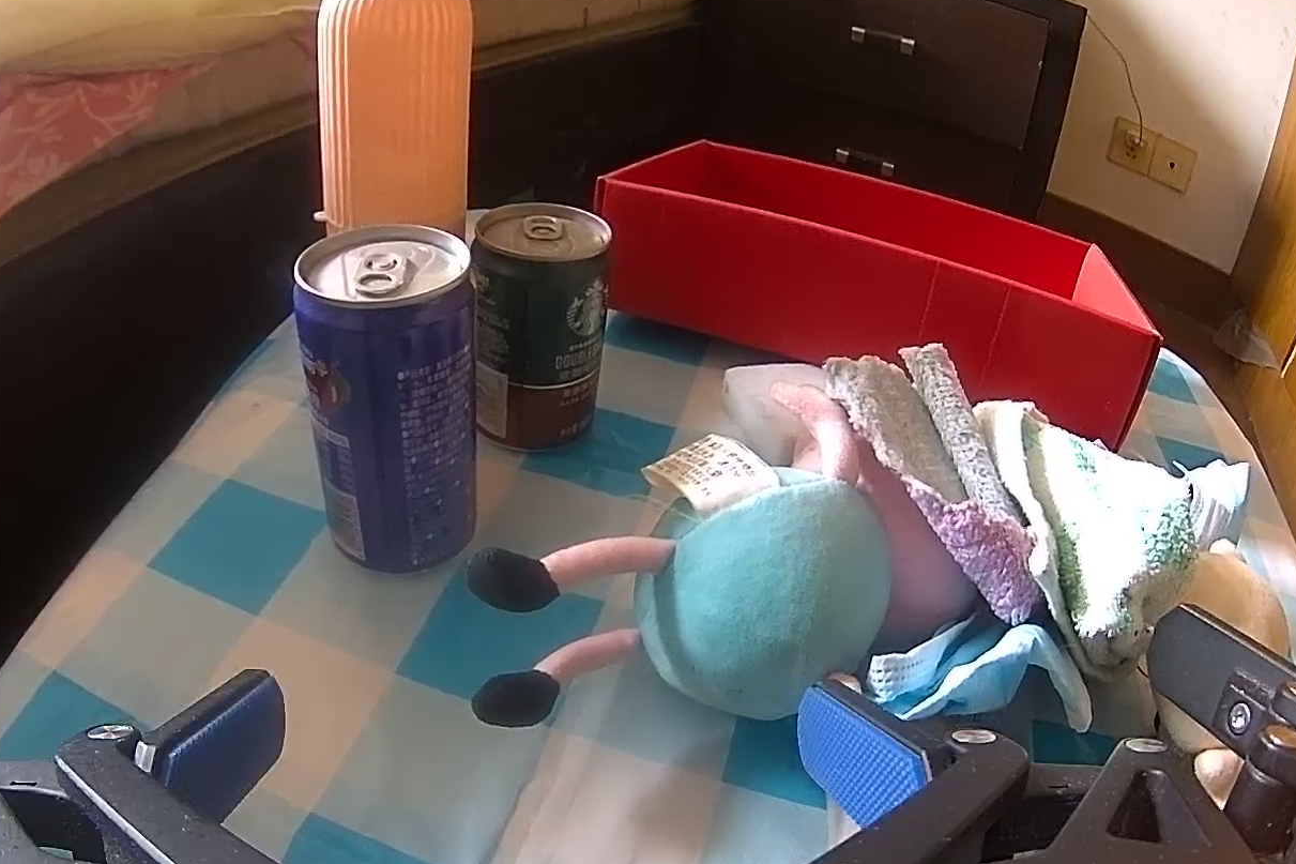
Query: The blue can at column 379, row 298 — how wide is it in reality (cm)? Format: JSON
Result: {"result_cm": 5.0}
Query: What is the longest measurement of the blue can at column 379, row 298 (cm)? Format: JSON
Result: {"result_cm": 11.5}
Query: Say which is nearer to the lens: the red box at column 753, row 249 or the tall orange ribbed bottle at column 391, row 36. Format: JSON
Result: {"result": "tall orange ribbed bottle"}
